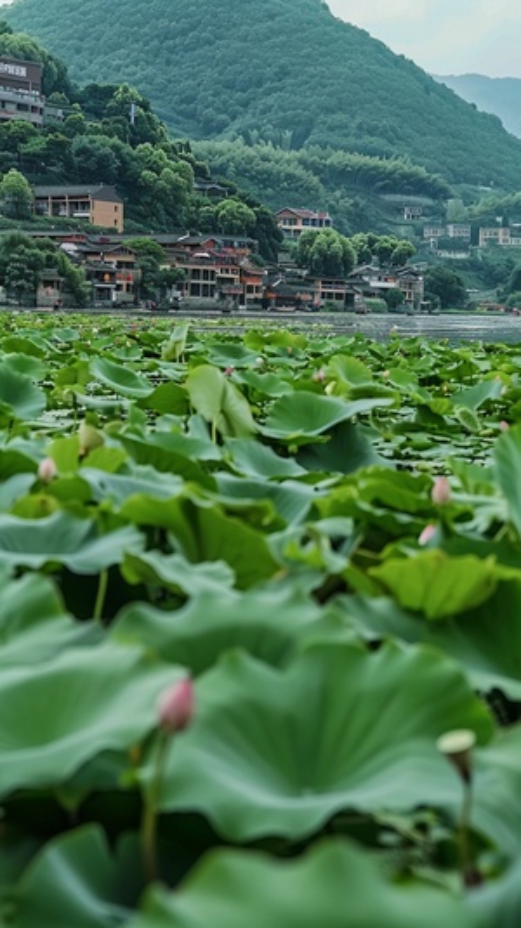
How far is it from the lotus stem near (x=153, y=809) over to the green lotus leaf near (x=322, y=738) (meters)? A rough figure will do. 0.3 m
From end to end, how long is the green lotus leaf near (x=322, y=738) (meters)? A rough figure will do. 0.5 m
